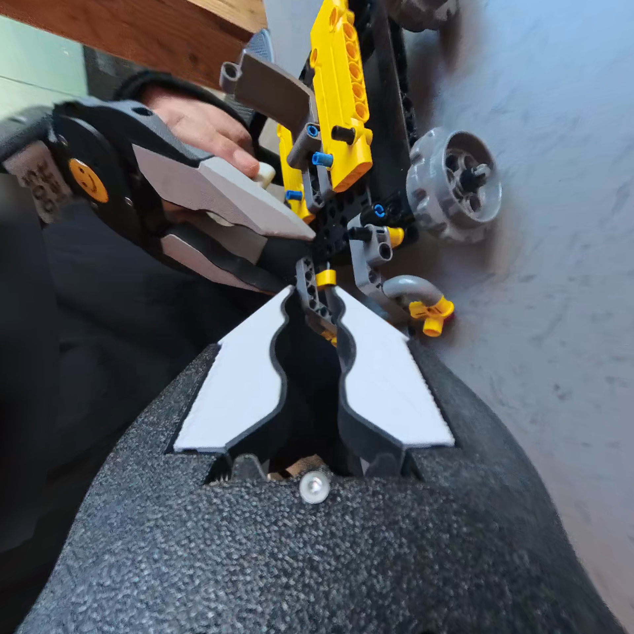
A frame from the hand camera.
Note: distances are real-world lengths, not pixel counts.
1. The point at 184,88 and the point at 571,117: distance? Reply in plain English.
The vector from the point at 184,88 to the point at 571,117 has a length of 22.2 cm.
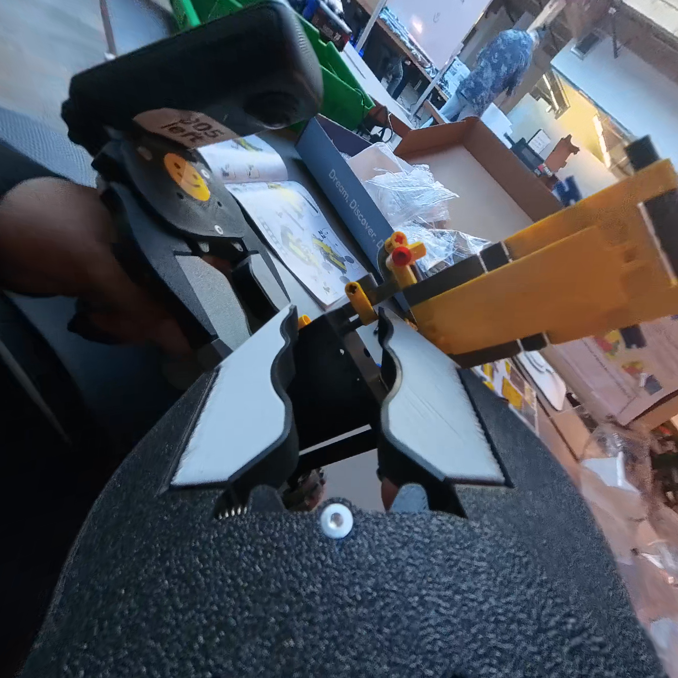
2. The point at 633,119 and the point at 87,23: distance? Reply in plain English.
The vector from the point at 633,119 to the point at 87,23 has a length of 660.6 cm.
